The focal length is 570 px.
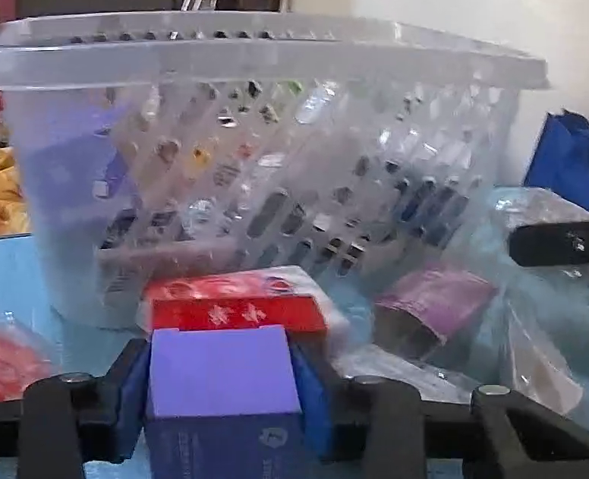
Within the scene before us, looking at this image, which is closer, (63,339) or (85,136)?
(85,136)

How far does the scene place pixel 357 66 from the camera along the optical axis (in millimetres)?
215

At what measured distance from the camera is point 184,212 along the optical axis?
22.9cm

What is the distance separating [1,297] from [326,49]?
0.642 ft

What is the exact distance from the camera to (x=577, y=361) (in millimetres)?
251

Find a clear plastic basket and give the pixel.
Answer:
(250, 140)

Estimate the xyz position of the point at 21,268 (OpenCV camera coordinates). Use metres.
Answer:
(-0.148, 0.017, 0.283)

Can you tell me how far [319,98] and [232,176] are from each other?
48mm

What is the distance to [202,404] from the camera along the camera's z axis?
11.9 centimetres

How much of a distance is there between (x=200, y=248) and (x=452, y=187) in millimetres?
135

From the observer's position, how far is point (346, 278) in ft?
0.94

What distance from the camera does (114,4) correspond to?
2383mm

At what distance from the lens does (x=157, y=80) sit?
187 mm

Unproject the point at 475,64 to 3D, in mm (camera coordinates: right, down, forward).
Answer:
(83, -78, 238)

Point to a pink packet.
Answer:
(436, 301)

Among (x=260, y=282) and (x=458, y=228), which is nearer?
(x=260, y=282)

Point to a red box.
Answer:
(238,305)

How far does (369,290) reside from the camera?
0.29 m

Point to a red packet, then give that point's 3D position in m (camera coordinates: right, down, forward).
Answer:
(0,357), at (-0.095, 0.040, 0.165)

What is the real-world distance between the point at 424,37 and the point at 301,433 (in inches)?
12.64

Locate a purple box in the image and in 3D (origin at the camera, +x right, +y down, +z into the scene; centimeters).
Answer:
[220,400], at (-1.6, 3.5, 12.0)
